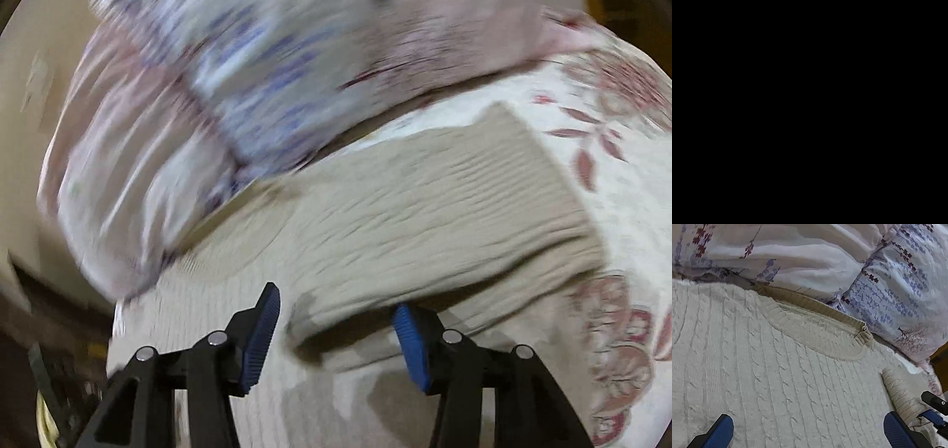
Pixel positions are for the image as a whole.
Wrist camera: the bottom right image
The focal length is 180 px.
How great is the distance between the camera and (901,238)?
0.277 metres

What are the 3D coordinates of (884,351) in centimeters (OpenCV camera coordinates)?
(15.6, 2.8, 35.6)

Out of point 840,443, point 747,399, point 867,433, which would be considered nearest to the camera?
point 747,399

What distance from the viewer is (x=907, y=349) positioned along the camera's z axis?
42.9 centimetres

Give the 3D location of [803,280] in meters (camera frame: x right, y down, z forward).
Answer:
(-0.009, -0.071, 0.228)

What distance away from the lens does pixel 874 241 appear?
260 millimetres

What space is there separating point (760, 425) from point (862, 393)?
0.154 meters

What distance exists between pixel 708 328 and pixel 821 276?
0.153 meters

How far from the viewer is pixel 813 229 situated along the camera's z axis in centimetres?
19.4

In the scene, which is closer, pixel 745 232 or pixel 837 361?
pixel 745 232

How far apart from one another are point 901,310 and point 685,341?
37.0cm

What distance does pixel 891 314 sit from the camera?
1.140ft

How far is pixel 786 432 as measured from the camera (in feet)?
0.440

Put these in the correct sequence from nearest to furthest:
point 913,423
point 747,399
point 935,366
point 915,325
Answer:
point 747,399 < point 913,423 < point 915,325 < point 935,366

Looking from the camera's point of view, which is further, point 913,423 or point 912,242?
point 912,242

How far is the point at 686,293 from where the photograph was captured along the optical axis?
16.0 centimetres

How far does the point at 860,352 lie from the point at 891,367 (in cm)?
9.6

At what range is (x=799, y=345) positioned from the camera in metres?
0.218

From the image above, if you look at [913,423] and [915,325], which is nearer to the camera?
[913,423]

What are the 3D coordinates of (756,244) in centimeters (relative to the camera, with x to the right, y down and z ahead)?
(-5.9, -10.6, 18.2)

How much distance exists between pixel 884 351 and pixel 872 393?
5.39 inches

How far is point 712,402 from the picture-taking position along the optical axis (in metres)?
0.114

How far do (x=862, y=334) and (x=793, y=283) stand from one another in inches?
6.29
